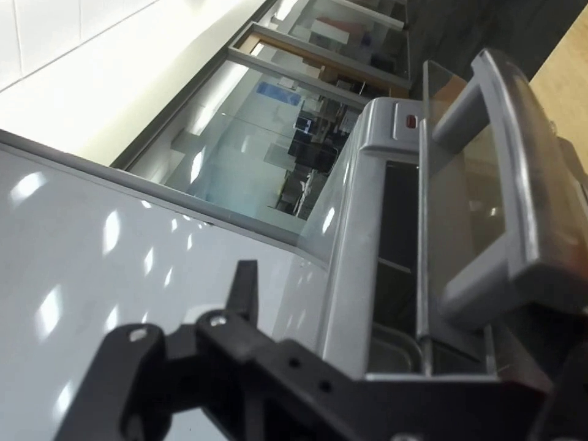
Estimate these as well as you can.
Who's farther from the camera here, the surface at column 367, row 394 or the microwave at column 345, row 269?
Seen from the camera, of the surface at column 367, row 394 and the microwave at column 345, row 269 the further one is the microwave at column 345, row 269.
Range to the surface at column 189, row 147? I need it in cm.
The surface at column 189, row 147 has a depth from the camera of 418 centimeters.
Can you measure the surface at column 367, row 394 to the microwave at column 345, row 269? I need it in cm.
The real-world distance between the surface at column 367, row 394 and the microwave at column 345, row 269 is approximately 19 centimeters.
Measure the straight-line distance from the surface at column 173, row 182 to the surface at column 211, row 98. I need it in cm.
In the real scene, the surface at column 173, row 182 and the surface at column 211, row 98 are separated by 126 centimeters, point to point.
At what distance from the camera does the surface at column 173, row 182 appear? I need it in cm.
From the lens, the surface at column 173, row 182 is about 386 centimeters away.
how far apart the surface at column 466, row 22 and the surface at column 189, row 147
I need it in cm.
The real-world distance between the surface at column 466, row 22 and the surface at column 189, row 147 is approximately 272 centimeters.
